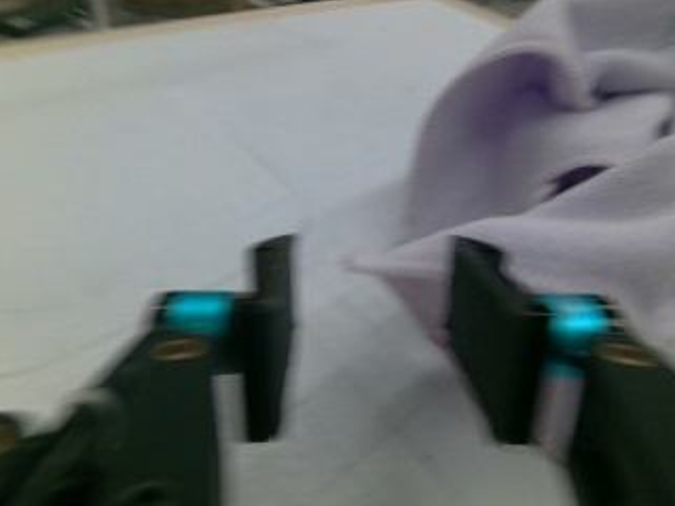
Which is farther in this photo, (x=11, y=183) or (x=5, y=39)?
(x=5, y=39)

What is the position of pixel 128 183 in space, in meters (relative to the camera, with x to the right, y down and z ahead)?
(-0.096, -0.032, 0.208)

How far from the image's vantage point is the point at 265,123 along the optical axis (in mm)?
259

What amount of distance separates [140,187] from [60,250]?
4.7 centimetres

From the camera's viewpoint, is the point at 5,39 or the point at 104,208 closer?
the point at 104,208

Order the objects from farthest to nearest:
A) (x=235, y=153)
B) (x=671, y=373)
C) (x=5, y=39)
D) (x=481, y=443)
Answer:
(x=5, y=39)
(x=235, y=153)
(x=481, y=443)
(x=671, y=373)

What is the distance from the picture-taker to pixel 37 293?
0.523ft

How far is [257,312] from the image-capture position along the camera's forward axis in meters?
0.078

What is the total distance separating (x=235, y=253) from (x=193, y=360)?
0.122m

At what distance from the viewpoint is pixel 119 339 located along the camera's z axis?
150 millimetres

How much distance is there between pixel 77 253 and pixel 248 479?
11.0 centimetres

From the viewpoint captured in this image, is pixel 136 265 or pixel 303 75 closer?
pixel 136 265

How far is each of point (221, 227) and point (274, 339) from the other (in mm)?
124

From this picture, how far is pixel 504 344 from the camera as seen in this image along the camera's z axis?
2.96 inches

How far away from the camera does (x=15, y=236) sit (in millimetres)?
177

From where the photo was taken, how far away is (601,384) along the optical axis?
0.061 metres

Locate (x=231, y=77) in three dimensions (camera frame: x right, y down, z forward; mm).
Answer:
(-69, -114, 296)

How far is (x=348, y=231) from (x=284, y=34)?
23.1 cm

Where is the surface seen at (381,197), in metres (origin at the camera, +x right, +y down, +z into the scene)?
(0.021, -0.027, 0.224)

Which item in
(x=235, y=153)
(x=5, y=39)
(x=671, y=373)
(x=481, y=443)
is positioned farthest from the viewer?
(x=5, y=39)

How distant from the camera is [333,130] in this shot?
0.864ft

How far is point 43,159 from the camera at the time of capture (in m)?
0.212

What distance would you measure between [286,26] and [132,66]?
0.456 feet
